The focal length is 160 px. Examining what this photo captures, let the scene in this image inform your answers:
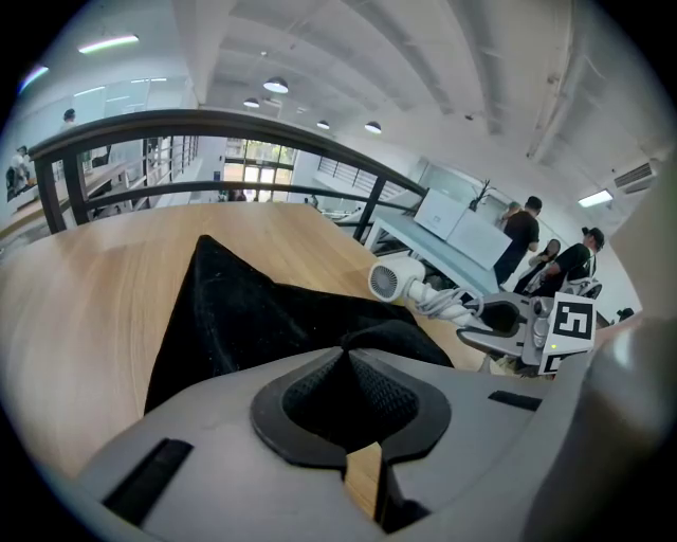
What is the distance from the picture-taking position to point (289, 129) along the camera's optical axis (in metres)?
0.439

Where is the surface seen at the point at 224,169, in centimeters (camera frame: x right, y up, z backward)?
(-435.5, 365.1, -454.5)

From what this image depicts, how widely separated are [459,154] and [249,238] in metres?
5.546

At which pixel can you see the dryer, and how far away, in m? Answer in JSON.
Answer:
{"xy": [399, 282], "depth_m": 0.250}

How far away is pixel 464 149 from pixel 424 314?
18.021 feet

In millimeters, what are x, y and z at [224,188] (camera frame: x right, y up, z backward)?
(-415, 281, -452)

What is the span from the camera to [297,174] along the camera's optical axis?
19.875 ft

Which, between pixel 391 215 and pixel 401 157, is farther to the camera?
pixel 401 157

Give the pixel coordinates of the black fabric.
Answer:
[344,377]

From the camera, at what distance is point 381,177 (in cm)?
88.5

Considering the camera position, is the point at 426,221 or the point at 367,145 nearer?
the point at 426,221

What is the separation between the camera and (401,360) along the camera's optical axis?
84 mm

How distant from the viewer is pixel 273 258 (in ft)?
0.924

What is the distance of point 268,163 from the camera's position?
5.410 meters

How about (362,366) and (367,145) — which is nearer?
(362,366)

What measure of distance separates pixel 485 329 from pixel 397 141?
6.106 m

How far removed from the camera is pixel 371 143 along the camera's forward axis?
487.7cm

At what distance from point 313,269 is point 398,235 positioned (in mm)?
688

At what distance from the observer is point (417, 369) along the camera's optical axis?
0.229 ft
